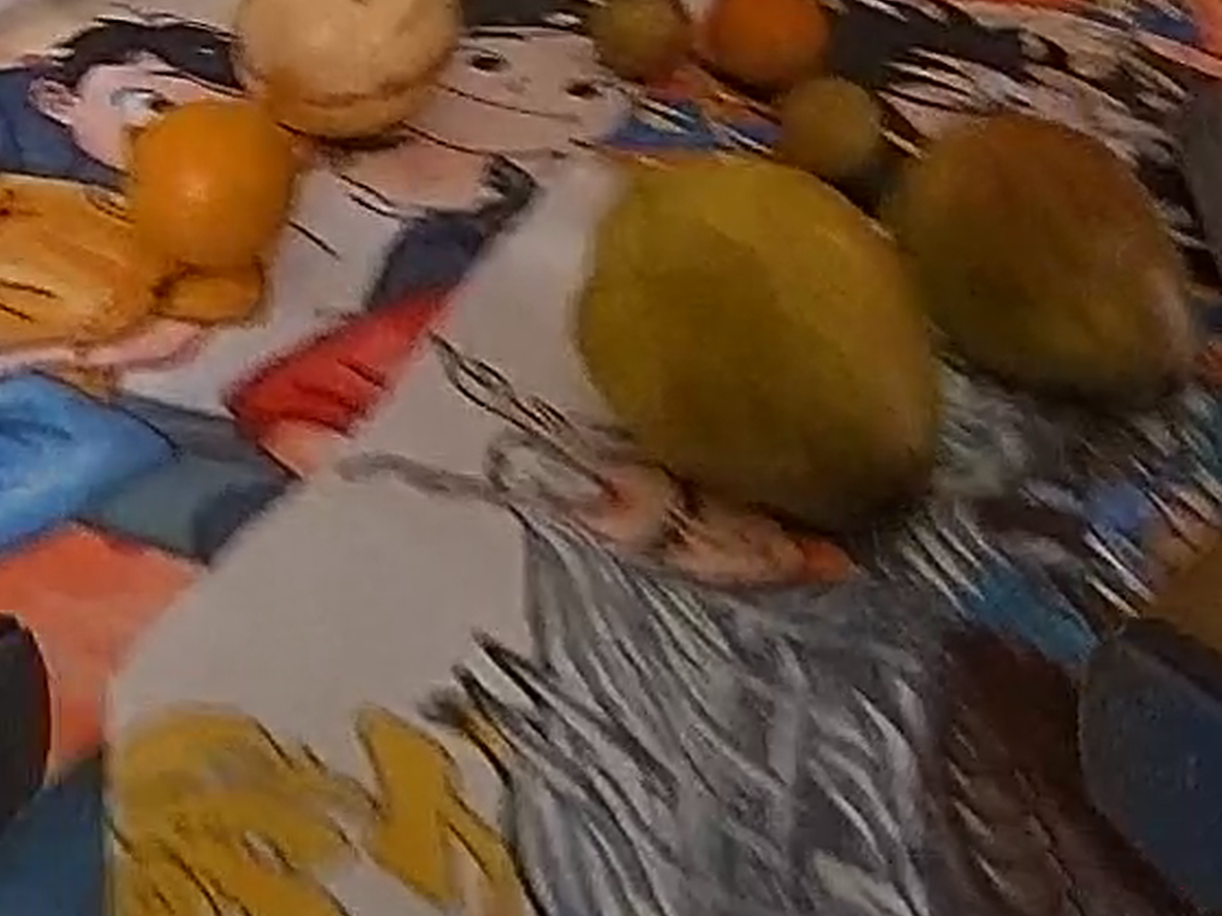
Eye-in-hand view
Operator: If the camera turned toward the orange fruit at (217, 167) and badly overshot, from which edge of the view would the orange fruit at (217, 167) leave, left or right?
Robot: Right.
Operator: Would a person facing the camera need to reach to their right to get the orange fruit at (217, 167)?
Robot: Yes.
